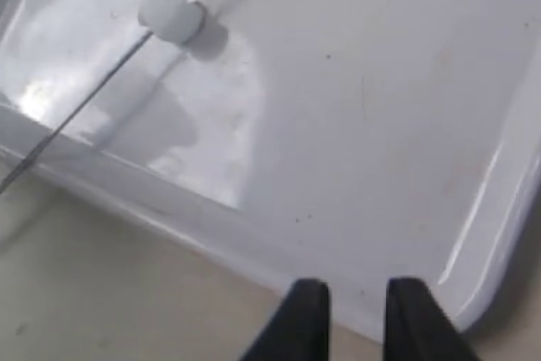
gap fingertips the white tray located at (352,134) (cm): 13.9
